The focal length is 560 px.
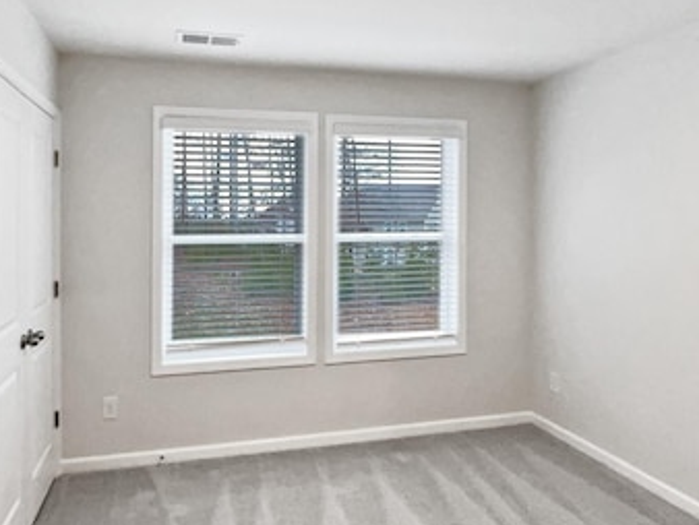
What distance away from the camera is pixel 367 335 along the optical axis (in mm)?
3904

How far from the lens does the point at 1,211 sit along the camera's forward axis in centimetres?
217

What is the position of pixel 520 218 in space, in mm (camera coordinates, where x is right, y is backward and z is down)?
(1226, -4161, -331)

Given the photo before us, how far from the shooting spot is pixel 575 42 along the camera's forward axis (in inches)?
124

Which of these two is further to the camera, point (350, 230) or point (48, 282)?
point (350, 230)

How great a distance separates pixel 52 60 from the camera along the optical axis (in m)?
3.00

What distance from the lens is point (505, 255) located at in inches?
163

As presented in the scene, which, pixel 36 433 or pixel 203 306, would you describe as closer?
pixel 36 433

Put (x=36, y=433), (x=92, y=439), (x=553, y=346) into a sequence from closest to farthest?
(x=36, y=433) → (x=92, y=439) → (x=553, y=346)

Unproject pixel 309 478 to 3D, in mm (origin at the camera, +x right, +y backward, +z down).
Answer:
(-241, -3269, 1230)

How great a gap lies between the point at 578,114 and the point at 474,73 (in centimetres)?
71

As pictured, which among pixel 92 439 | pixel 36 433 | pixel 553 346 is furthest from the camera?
pixel 553 346

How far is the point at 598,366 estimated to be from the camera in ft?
11.8

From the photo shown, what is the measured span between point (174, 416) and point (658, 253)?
2933mm

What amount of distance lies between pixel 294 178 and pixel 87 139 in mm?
1274

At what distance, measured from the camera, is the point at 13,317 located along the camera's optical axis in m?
2.36

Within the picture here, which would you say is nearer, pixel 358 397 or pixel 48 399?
pixel 48 399

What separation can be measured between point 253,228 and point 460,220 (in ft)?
4.77

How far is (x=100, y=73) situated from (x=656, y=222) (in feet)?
10.7

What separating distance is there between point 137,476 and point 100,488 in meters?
0.22

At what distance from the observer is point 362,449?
12.1ft

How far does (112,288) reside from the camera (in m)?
3.30

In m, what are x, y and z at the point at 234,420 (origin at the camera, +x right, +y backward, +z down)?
(-0.74, -3.57, 0.99)
